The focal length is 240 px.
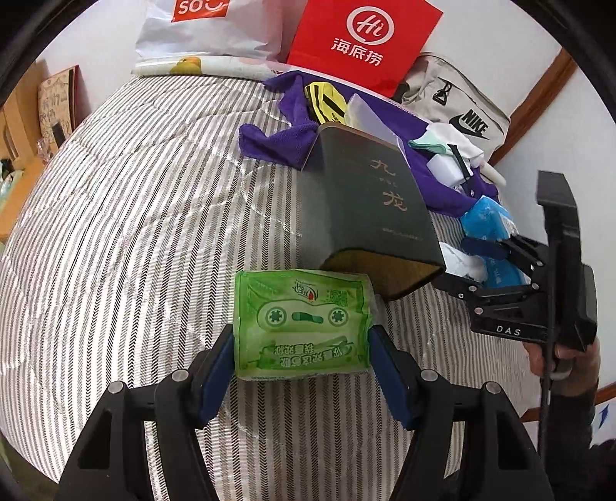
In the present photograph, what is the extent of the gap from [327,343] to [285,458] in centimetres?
8.1

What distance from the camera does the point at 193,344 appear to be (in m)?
0.121

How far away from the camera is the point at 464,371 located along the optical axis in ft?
0.571

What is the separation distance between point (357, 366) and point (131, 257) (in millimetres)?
155

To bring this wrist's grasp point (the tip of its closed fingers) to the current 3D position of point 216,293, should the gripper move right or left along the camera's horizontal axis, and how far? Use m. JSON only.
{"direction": "left", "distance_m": 0.054}

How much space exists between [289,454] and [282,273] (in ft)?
0.356

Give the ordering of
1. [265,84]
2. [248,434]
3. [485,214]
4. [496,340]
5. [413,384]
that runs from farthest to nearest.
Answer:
[265,84] > [485,214] > [496,340] > [248,434] > [413,384]

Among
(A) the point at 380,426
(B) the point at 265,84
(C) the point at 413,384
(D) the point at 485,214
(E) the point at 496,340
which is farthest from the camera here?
(B) the point at 265,84

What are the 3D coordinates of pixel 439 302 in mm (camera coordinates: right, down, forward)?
(129, 33, 197)

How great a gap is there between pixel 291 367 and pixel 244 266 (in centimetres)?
7.5

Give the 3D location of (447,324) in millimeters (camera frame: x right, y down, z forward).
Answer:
(136, 54, 190)

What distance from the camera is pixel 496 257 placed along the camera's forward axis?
0.640ft

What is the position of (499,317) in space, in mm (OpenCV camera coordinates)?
(142, 36, 126)

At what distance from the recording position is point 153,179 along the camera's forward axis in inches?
6.20

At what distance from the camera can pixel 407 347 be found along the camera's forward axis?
0.540ft

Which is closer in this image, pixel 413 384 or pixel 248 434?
pixel 413 384

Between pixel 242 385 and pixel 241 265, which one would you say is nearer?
pixel 242 385

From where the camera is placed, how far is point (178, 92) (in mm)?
221

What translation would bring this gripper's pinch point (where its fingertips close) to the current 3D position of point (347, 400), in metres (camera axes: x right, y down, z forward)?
(0.028, 0.052, 0.004)

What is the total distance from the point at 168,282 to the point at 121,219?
0.070 m

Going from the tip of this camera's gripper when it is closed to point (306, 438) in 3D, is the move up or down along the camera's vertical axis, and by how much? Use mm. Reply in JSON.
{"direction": "down", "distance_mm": 69}

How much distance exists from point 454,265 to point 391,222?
152mm

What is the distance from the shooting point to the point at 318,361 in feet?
0.340

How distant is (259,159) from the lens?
7.95 inches

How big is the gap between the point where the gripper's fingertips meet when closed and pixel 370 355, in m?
0.040

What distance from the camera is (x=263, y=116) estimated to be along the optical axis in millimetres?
239

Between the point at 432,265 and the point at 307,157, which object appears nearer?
the point at 432,265
